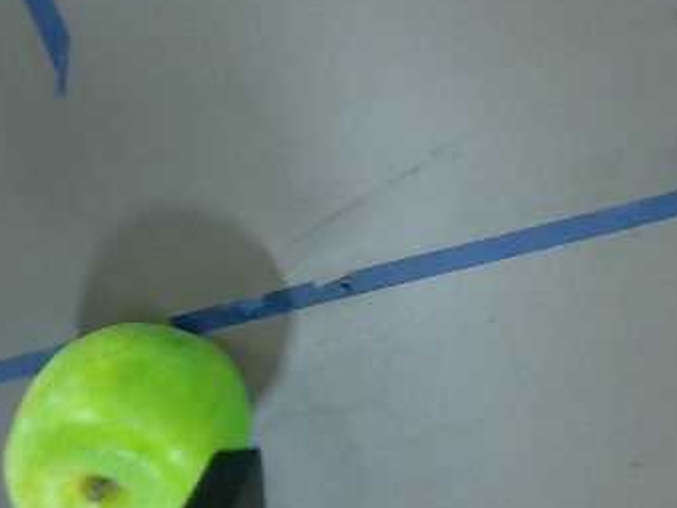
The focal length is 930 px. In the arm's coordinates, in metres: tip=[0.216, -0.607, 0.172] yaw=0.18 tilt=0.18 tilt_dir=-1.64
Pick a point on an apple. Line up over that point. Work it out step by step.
Apple: pixel (120, 421)
Going straight down, the gripper lands at: (526, 157)
Offset right in the picture: about -0.131 m
Offset up in the picture: about -0.068 m
Picture right, in the arm's axes = (cos(yaw), sin(yaw)) = (cos(0.18), sin(0.18)) = (0.984, 0.179)
Picture up, in the arm's axes = (-sin(yaw), cos(yaw)) = (-0.179, 0.984)
Move = offset right * picture right + offset up * picture up = -0.131 * (0.984, 0.179) + (-0.068) * (-0.179, 0.984) = (-0.117, -0.090) m
Goal = tip + move = (0.216, -0.607) + (-0.117, -0.090) = (0.099, -0.697) m
Length of the move = sqrt((-0.117)^2 + (-0.090)^2) = 0.148 m
Lined up before moving (within 0.02 m)? 0.148 >= 0.02, so no
